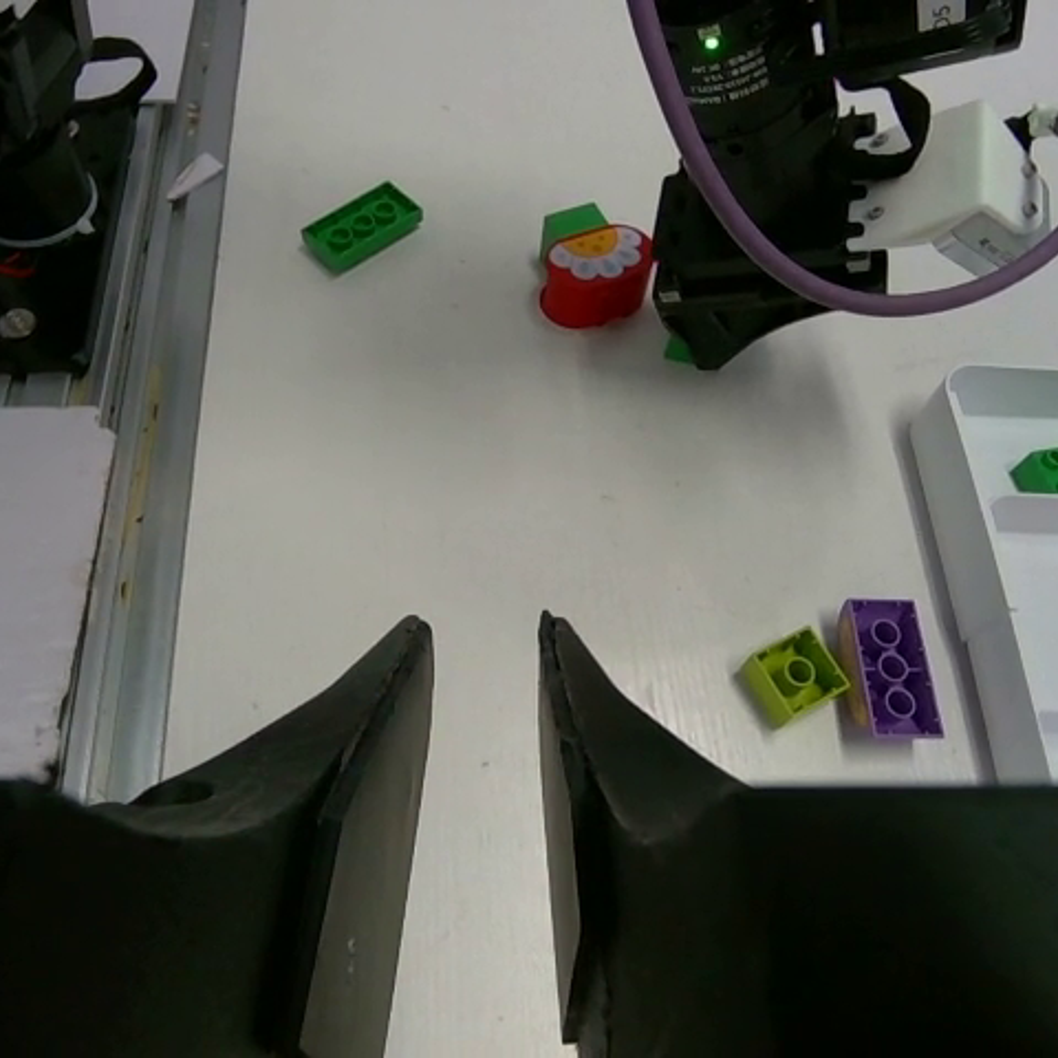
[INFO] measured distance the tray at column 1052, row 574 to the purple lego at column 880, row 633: 10.6 cm
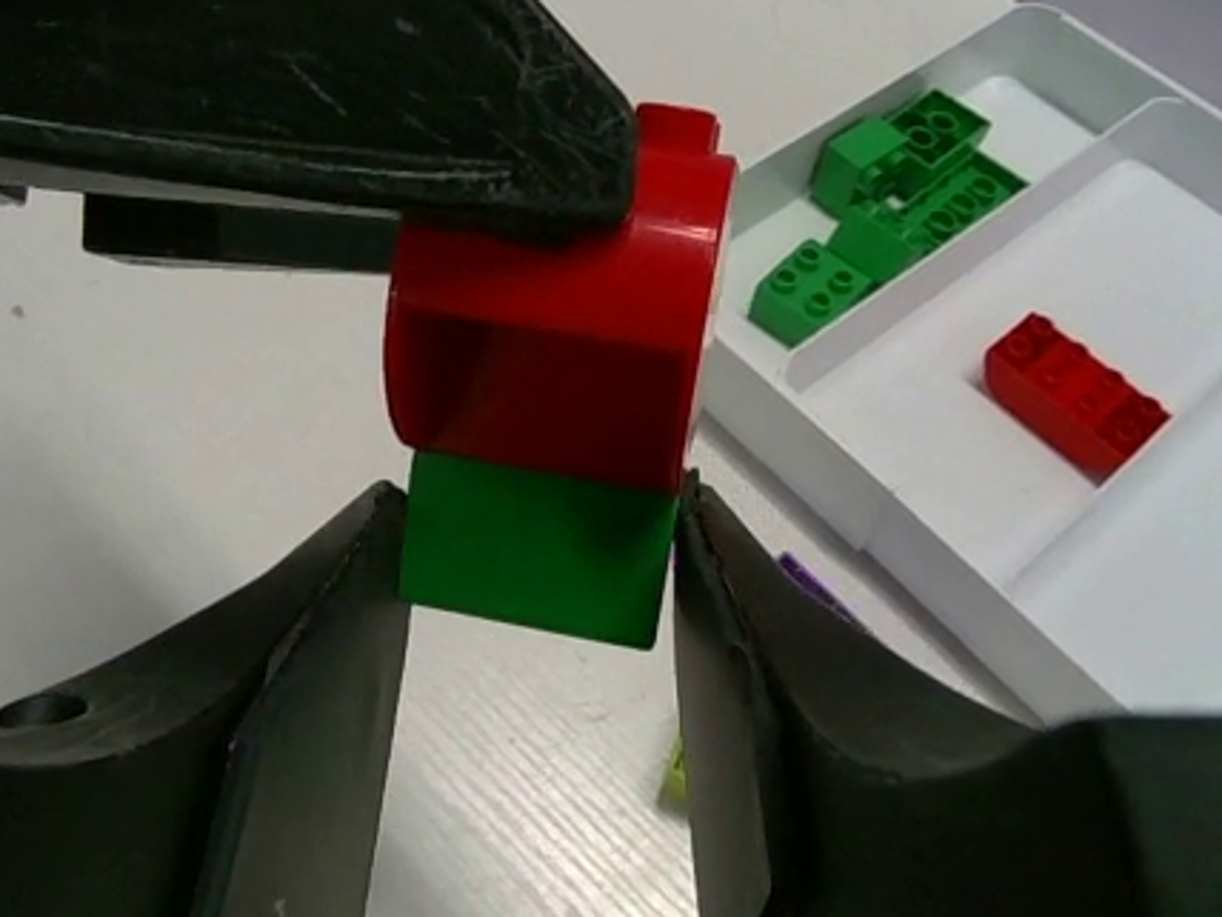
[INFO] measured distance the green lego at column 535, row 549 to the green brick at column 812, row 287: 32.1 cm
